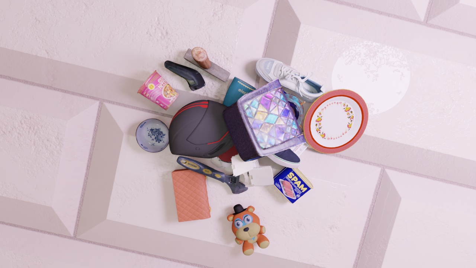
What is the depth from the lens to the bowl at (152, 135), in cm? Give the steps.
Opposite edges: (152, 118), (152, 152)
Actual span across the line of sight ~ 11.4 cm
Apparent span = 152 - 118 = 34 px
Focal length ~ 340 px
Depth = focal length * actual span / apparent span = 340 * 11.4 / 34 = 114.0 cm
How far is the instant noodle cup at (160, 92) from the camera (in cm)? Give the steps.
Opposite edges: (145, 81), (172, 103)
Actual span across the line of sight ~ 11.5 cm
Apparent span = sqrt((172 - 145)**2 + (103 - 81)**2) = 35 px
Depth = focal length * actual span / apparent span = 340 * 11.5 / 35 = 111.7 cm
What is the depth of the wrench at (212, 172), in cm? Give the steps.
Opposite edges: (180, 156), (245, 191)
Actual span across the line of sight ~ 24.6 cm
Apparent span = sqrt((245 - 180)**2 + (191 - 156)**2) = 74 px
Depth = focal length * actual span / apparent span = 340 * 24.6 / 74 = 113.0 cm
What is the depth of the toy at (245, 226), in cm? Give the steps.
Opposite edges: (233, 206), (253, 251)
Actual span across the line of sight ~ 16.8 cm
Apparent span = sqrt((253 - 233)**2 + (251 - 206)**2) = 49 px
Depth = focal length * actual span / apparent span = 340 * 16.8 / 49 = 116.6 cm
